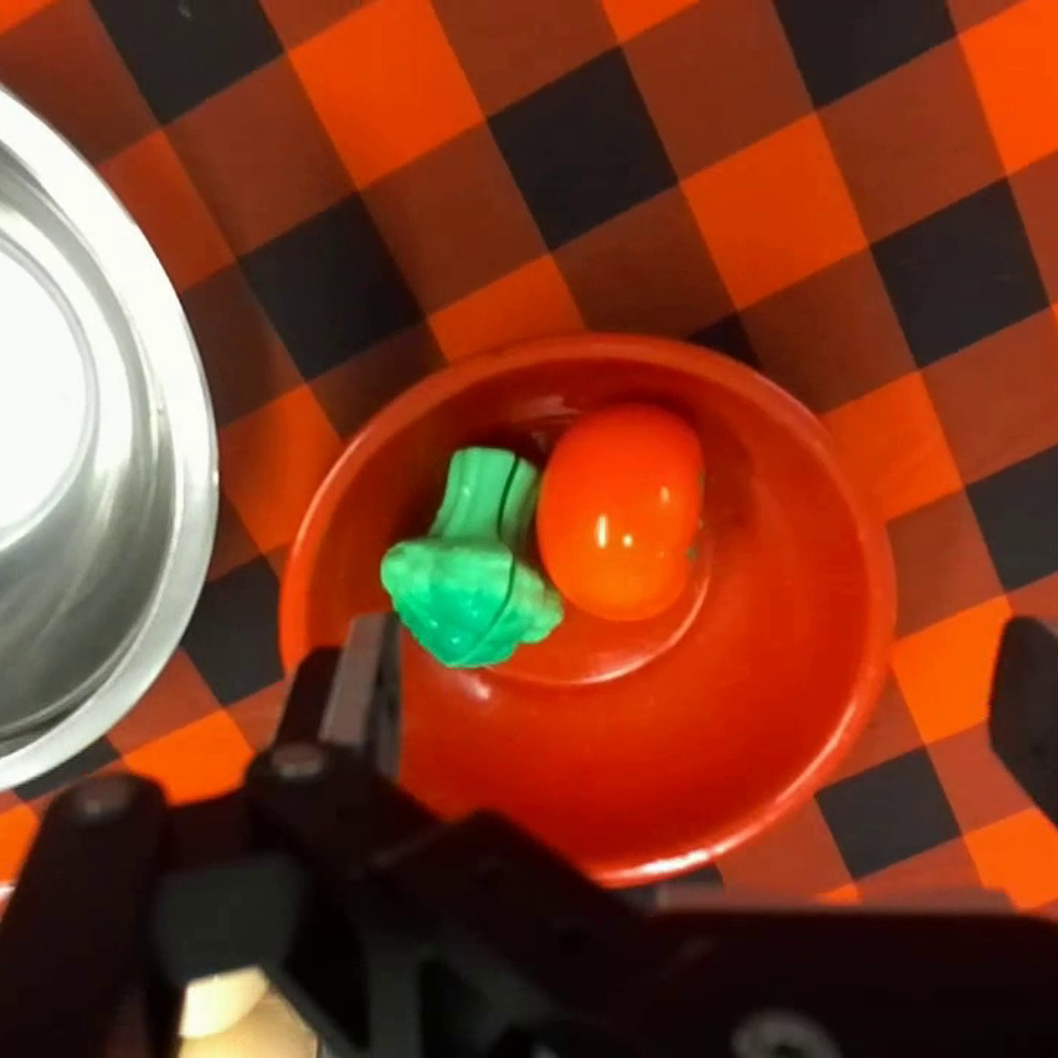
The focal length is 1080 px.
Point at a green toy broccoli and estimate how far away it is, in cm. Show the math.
Position in the image: (478, 604)
Edges: (449, 466), (484, 664)
Size in the image = √((484 - 449)² + (664 - 466)²) = 201 px
True size ≈ 5.7 cm
Distance = focal length × true size / size in the image = 1080 × 5.7 / 201 = 30.6 cm
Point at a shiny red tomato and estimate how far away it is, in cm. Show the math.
Position in the image: (622, 479)
Edges: (607, 617), (631, 404)
Size in the image = √((631 - 607)² + (617 - 404)²) = 214 px
True size ≈ 5.8 cm
Distance = focal length × true size / size in the image = 1080 × 5.8 / 214 = 29.3 cm
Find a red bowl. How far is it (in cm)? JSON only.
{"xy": [647, 732], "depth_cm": 34.1}
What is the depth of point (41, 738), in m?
0.274
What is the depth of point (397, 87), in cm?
28.9
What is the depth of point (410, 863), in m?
0.093
